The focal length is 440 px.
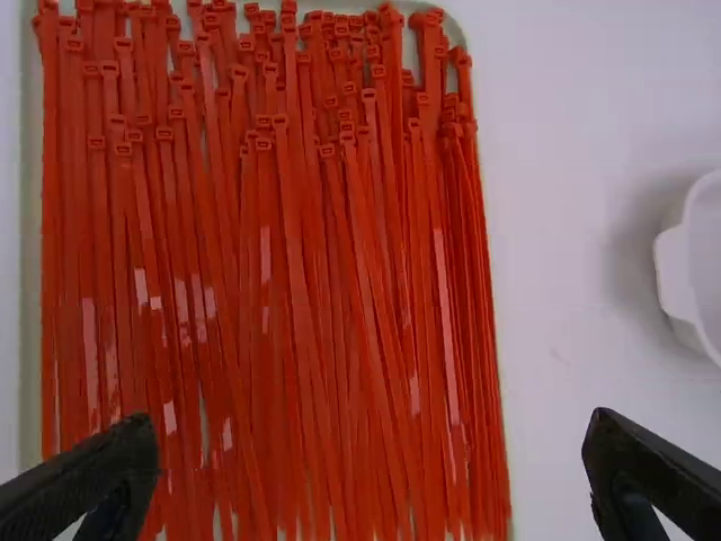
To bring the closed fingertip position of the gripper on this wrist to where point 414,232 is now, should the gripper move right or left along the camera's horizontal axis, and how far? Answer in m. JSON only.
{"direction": "right", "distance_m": 0.026}

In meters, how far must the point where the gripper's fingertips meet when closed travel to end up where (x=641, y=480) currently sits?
0.050

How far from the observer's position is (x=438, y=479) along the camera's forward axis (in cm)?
26.2

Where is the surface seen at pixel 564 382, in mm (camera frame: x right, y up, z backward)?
(133, -74, -299)

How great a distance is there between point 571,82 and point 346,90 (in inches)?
7.03

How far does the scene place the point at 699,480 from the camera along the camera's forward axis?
0.209 feet

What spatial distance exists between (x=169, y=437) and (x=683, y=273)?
0.325 m

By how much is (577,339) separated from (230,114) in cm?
26.9

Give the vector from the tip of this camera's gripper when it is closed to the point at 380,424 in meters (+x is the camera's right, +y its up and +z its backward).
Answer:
(0.005, -0.053, -0.163)

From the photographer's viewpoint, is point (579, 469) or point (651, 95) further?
point (651, 95)

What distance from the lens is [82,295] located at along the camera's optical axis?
0.230 m

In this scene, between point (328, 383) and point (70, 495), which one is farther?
point (328, 383)

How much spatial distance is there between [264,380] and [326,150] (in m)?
0.138

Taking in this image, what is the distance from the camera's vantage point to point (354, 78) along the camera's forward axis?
27.2cm

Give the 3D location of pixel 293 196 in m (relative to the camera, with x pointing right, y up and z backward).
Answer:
(-0.044, 0.045, -0.254)

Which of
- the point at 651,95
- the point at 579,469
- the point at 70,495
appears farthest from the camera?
the point at 651,95

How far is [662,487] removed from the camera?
2.76 inches

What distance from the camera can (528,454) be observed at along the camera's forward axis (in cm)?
28.8

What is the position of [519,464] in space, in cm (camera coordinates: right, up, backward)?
(9.8, -12.4, -28.6)

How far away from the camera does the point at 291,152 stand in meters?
0.256

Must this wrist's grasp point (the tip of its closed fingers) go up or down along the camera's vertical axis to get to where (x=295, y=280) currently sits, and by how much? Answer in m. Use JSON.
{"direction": "up", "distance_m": 0.031}

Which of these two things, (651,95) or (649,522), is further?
(651,95)

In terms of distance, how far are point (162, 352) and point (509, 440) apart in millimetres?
219

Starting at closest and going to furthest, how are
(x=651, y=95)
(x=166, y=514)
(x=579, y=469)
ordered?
(x=166, y=514), (x=579, y=469), (x=651, y=95)

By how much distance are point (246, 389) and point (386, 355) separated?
8.2 cm

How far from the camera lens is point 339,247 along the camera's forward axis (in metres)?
0.259

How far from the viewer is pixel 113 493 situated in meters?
0.080
